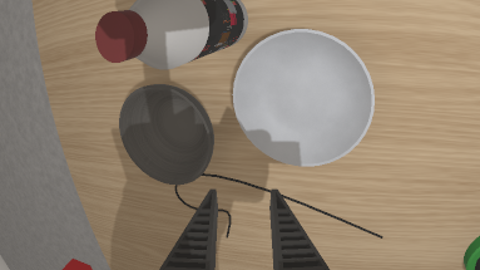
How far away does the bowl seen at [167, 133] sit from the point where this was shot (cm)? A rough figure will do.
37 cm
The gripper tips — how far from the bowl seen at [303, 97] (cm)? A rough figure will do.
19 cm
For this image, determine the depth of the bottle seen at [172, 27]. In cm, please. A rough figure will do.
18 cm
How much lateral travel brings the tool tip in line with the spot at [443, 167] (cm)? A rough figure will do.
23 cm to the right
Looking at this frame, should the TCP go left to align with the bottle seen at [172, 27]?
yes
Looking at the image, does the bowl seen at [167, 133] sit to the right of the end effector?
no
